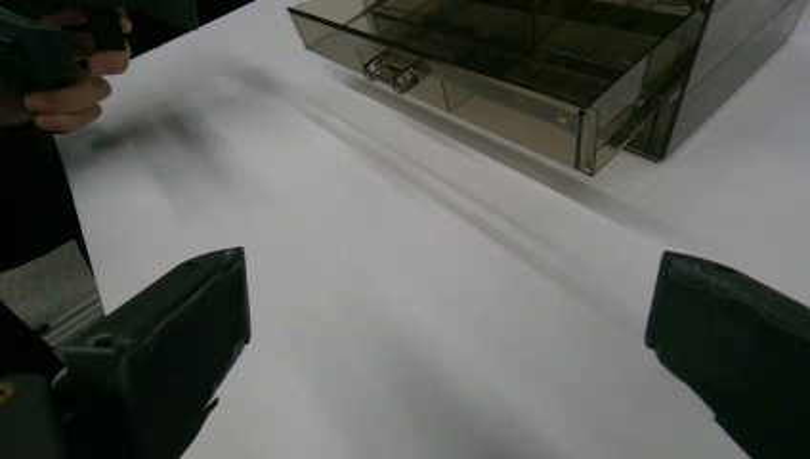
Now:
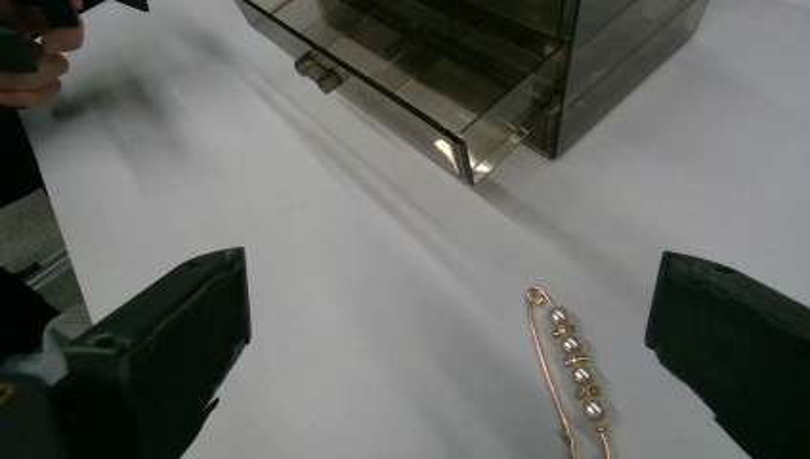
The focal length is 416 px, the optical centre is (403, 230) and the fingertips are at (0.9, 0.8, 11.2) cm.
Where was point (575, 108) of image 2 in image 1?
[694, 95]
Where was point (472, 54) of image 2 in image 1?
[559, 54]
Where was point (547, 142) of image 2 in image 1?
[652, 142]
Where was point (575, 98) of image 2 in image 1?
[697, 82]
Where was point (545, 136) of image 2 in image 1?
[650, 136]
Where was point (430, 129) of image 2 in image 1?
[548, 105]
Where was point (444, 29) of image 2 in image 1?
[524, 31]
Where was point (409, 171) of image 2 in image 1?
[490, 180]
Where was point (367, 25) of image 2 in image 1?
[434, 39]
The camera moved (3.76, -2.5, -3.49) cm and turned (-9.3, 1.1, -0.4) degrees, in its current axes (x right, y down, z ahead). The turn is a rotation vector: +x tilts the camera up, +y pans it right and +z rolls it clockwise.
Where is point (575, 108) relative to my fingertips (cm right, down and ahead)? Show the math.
Match in image 1: (694, 95)
Lens distortion: small
Without the rotation = (694, 95) rotated by (9.3, -1.1, 0.4) degrees = (703, 20)
Shift in x = 703 − 575 = 128 px
Pixels from centre = 703 − 403 = 300 px
Depth = (focal length × move right − pixels from centre × move ahead) ÷ shift = (416 × 3.76 − 300 × (-3.49)) ÷ 128 = (1564.16 − (-1047)) ÷ 128 = 2611.16 ÷ 128 = 20.4 cm
Right of the camera = (x − centre x) × depth ÷ focal length = (575 − 403) × 20.4 ÷ 416 = 8.4 cm
Down from the camera = (y − centre y) × depth ÷ focal length = (108 − 230) × 20.4 ÷ 416 = -6.0 cm
Offset = (right, down, depth) − fingertips = (8.4, -6.0, 20.4) − (0.9, 0.8, 11.2) = (7.5, -6.8, 9.2) cm
Between the fingers? no
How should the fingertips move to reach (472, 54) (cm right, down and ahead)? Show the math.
Match in image 1: (559, 54)
Lens distortion: small
Without the rotation = (559, 54) rotated by (9.3, -1.1, 0.4) degrees = (565, -29)
Shift in x = 565 − 472 = 93 px
Pixels from centre = 565 − 403 = 162 px
Depth = (focal length × move right − pixels from centre × move ahead) ÷ shift = (416 × 3.76 − 162 × (-3.49)) ÷ 93 = (1564.16 − (-565.38)) ÷ 93 = 2129.54 ÷ 93 = 22.9 cm
Right of the camera = (x − centre x) × depth ÷ focal length = (472 − 403) × 22.9 ÷ 416 = 3.8 cm
Down from the camera = (y − centre y) × depth ÷ focal length = (54 − 230) × 22.9 ÷ 416 = -9.7 cm
Offset = (right, down, depth) − fingertips = (3.8, -9.7, 22.9) − (0.9, 0.8, 11.2) = (2.9, -10.5, 11.7) cm
Between the fingers? no
